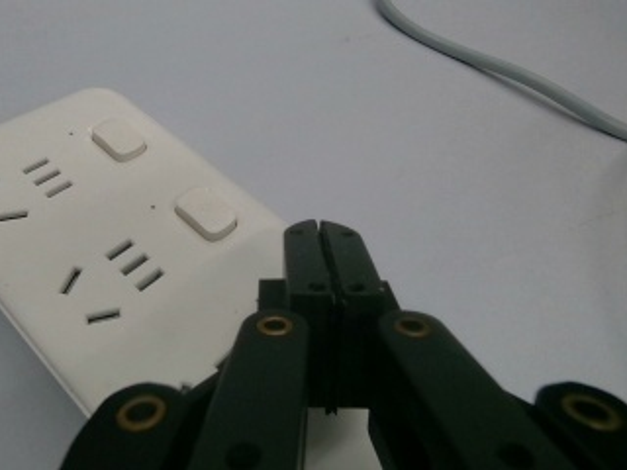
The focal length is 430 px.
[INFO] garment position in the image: Not in this picture
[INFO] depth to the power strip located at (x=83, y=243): 4.3 in
